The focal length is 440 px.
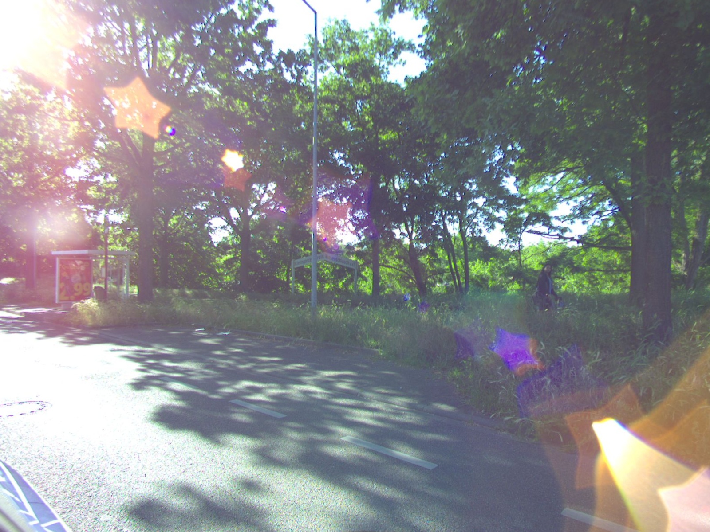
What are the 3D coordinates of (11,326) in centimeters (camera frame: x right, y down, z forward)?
(-1042, 180, 1373)

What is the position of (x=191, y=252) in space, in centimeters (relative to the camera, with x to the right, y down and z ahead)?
(-1264, -106, 3463)

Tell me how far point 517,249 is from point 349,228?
12.3 metres

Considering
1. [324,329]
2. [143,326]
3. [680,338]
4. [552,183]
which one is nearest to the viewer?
[680,338]

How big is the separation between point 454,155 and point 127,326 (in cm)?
1110

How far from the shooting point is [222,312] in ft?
44.0

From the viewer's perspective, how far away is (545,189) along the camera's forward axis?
26.4m

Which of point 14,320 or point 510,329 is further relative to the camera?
point 14,320

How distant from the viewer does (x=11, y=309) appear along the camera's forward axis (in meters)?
20.4

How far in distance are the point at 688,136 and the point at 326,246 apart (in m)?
26.2

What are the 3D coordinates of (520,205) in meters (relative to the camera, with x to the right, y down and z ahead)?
(9.44, -3.34, 25.03)

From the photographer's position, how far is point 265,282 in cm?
2677

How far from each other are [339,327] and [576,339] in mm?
5524

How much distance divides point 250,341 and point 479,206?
1560 cm

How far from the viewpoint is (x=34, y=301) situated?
933 inches

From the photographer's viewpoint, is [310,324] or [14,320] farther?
[14,320]

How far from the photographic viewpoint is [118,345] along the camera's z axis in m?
10.3

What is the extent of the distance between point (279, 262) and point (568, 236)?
16.4 metres

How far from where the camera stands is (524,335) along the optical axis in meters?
5.88

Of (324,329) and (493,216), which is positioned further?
(493,216)

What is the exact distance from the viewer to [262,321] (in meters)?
11.0

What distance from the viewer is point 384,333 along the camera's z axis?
8504 mm

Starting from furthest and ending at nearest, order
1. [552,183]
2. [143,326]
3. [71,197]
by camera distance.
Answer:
[552,183] > [71,197] > [143,326]
